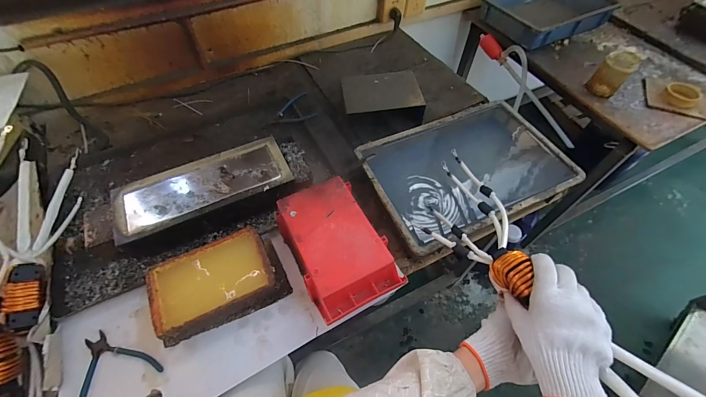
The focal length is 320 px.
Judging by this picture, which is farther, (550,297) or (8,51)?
(8,51)

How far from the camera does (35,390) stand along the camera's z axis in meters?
0.527

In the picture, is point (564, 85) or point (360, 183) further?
point (564, 85)

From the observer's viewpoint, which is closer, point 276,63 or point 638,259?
point 276,63

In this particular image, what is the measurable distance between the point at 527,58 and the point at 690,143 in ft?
4.996

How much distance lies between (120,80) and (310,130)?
586 mm

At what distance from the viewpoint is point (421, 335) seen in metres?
1.304

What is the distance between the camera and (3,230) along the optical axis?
0.682 m

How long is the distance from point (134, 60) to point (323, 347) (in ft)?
3.456

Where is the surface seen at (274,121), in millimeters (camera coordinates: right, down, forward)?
(-215, -212, 864)

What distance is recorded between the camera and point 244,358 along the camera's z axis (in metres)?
0.544

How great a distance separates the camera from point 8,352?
0.476m

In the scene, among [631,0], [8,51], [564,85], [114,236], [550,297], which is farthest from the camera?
[631,0]

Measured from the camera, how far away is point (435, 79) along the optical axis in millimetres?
1005

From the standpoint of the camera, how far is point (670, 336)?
122.6 centimetres

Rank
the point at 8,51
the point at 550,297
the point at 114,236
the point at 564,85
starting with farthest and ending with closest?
the point at 564,85 → the point at 8,51 → the point at 114,236 → the point at 550,297

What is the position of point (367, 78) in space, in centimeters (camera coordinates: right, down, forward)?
(3.9, -33.0, 86.6)

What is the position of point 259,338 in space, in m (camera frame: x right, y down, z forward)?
(-0.166, 0.249, 0.559)

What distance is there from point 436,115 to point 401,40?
0.404 meters

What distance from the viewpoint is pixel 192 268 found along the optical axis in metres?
0.574

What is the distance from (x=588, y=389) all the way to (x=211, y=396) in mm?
530

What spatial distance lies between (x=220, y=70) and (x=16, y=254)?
697 millimetres

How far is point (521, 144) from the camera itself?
78.6 centimetres
